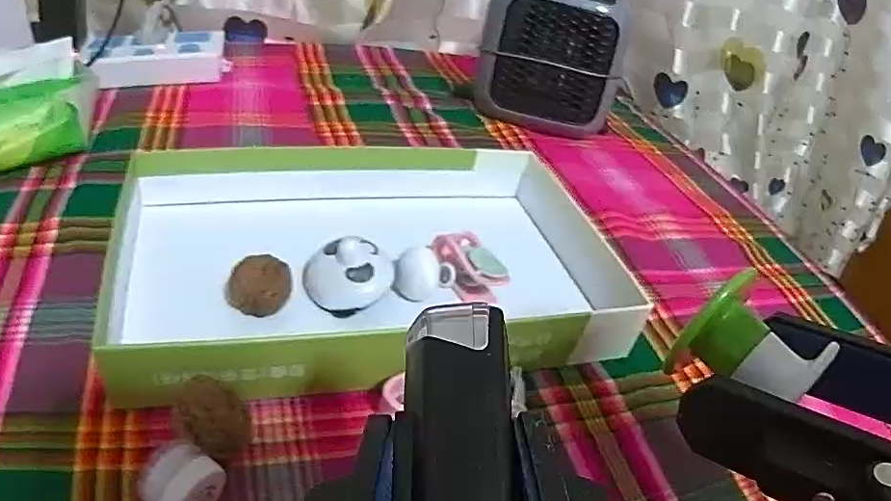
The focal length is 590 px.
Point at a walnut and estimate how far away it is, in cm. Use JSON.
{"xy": [258, 286], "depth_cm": 24.8}
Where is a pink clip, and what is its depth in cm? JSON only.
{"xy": [468, 267], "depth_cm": 29.0}
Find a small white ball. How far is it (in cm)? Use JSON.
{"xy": [420, 272], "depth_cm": 28.0}
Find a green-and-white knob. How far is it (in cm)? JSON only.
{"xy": [728, 334], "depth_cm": 12.2}
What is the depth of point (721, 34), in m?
0.668
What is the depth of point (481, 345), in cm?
11.6
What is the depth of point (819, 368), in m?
0.113
